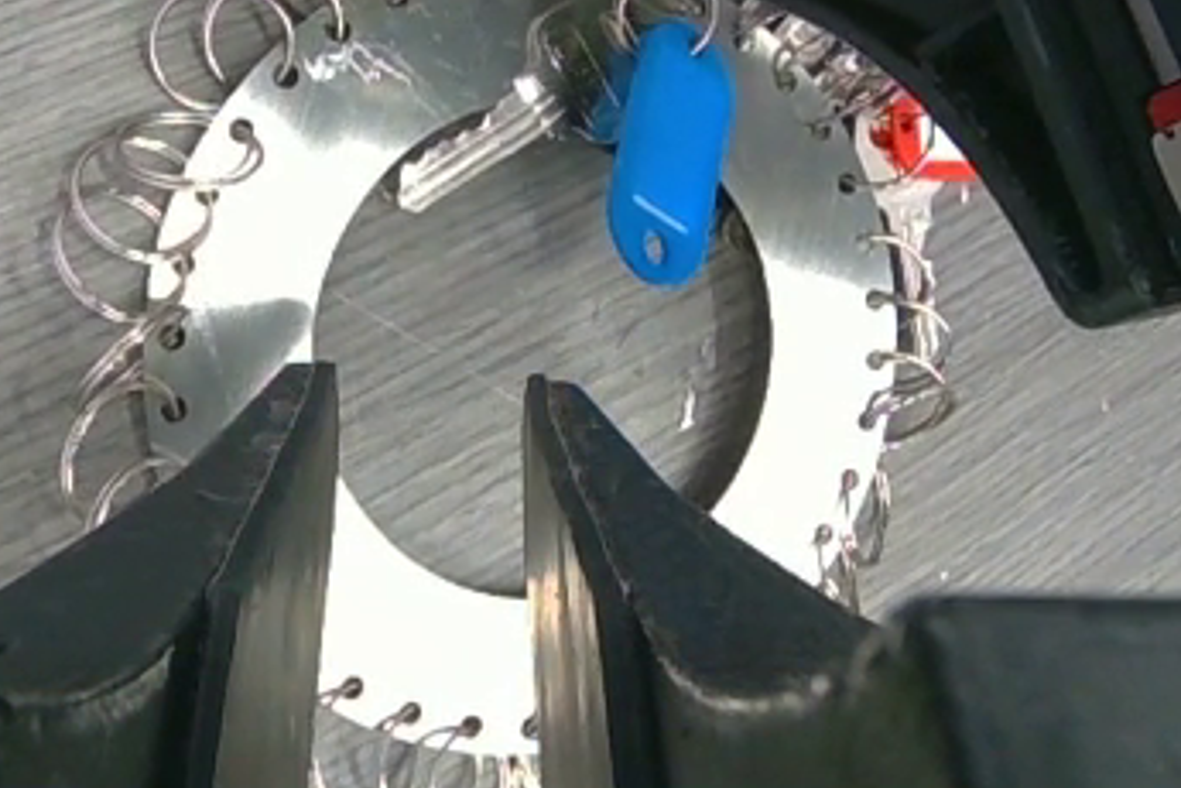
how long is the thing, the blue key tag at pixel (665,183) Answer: 46mm
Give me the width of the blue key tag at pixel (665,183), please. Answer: 18mm
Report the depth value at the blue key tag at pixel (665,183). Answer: 225mm
